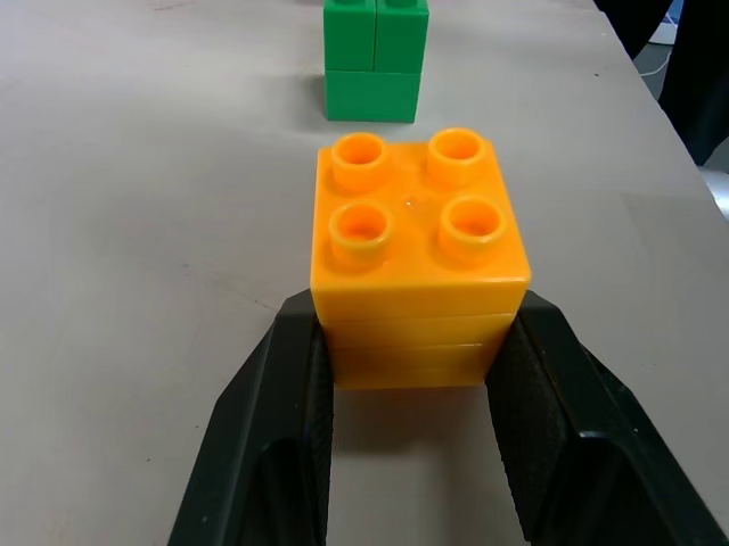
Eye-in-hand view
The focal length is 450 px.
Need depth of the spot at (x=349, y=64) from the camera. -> 0.140 m
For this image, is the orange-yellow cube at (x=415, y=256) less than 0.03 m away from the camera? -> no
